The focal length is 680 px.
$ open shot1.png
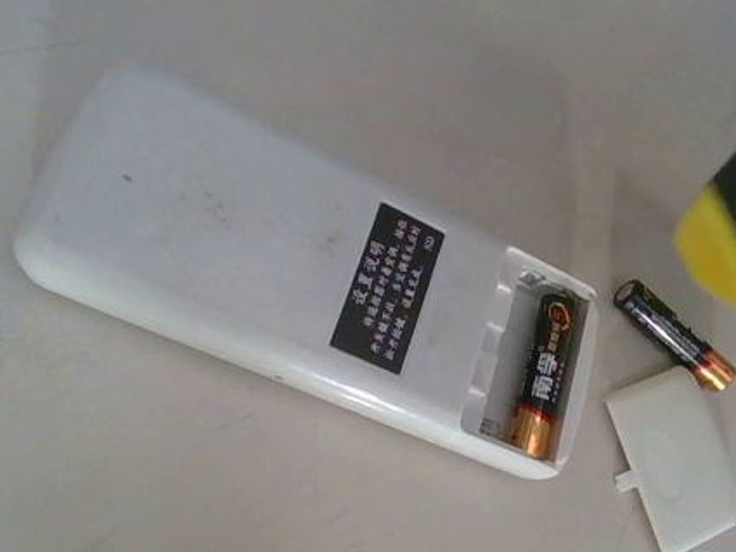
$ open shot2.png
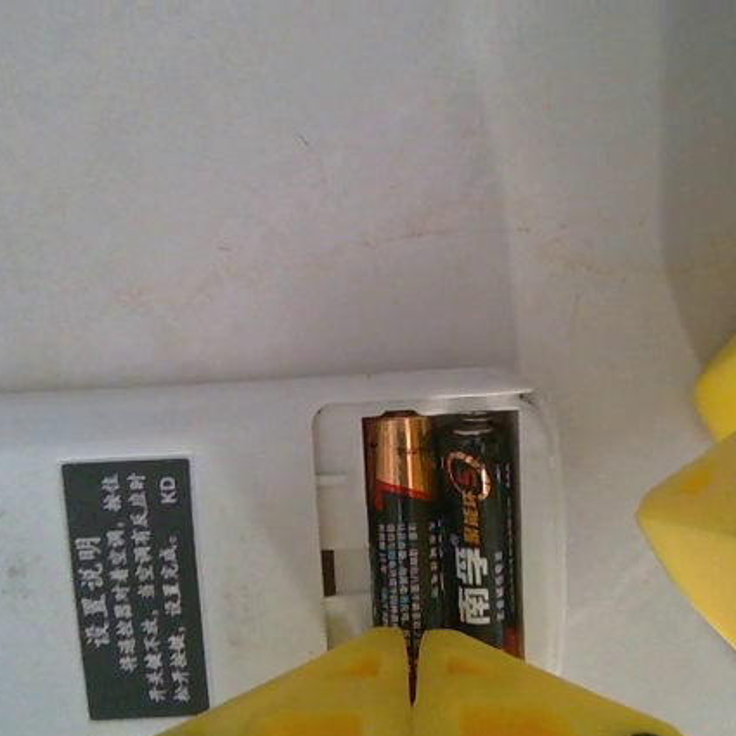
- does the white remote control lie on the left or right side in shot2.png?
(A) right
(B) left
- B
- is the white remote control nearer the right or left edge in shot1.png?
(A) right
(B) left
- B
